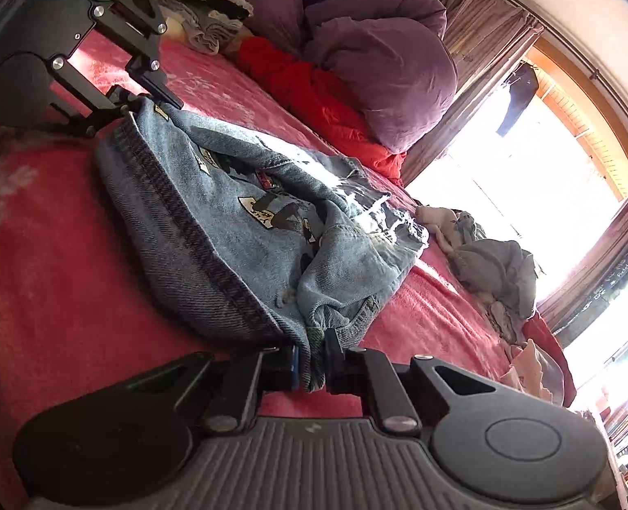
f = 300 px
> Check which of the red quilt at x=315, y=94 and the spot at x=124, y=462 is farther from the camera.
The red quilt at x=315, y=94
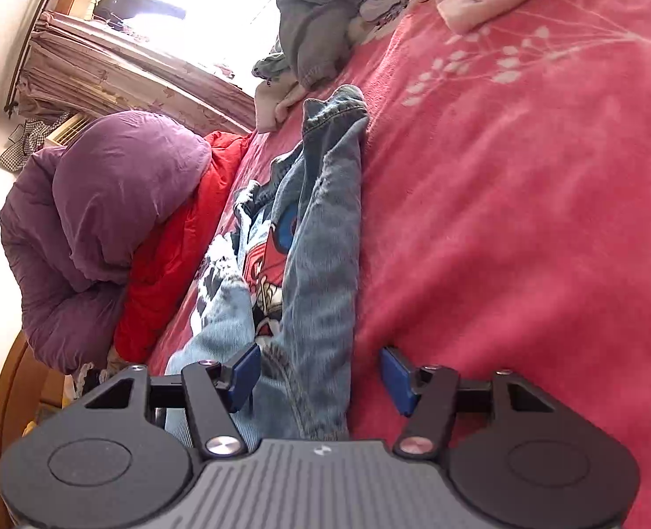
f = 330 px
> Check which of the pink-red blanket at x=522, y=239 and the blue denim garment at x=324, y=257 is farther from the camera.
The blue denim garment
